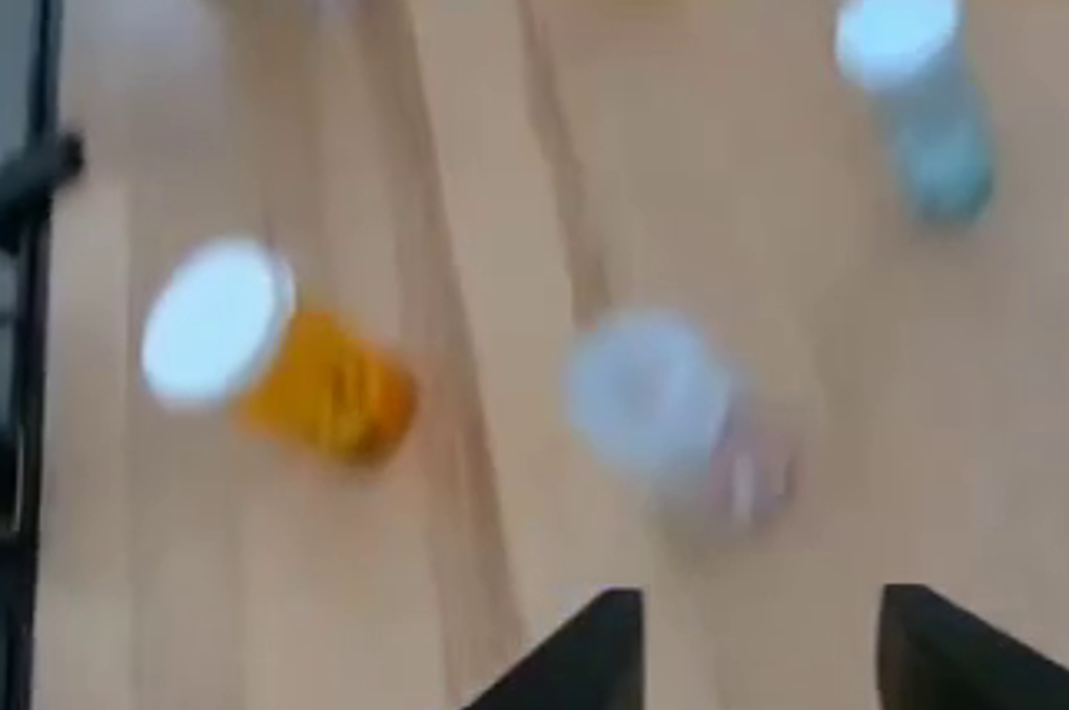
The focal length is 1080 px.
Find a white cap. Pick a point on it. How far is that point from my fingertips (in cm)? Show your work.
Where the fingertips would meet: at (759, 628), depth: about 10.9 cm
White cap: at (227, 303), depth: about 27.5 cm
Forward = object depth - fingertip depth = 27.5 - 10.9 = 16.6 cm
Right of the fingertips: about -12.0 cm
Down from the fingertips: about -5.5 cm
Total distance = sqrt(forward^2 + right^2 + down^2) = sqrt(16.6^2 + (-12.0)^2 + (-5.5)^2) = 21.2 cm
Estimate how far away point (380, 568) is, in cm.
30.6
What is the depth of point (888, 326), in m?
0.27
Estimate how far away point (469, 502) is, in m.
0.30
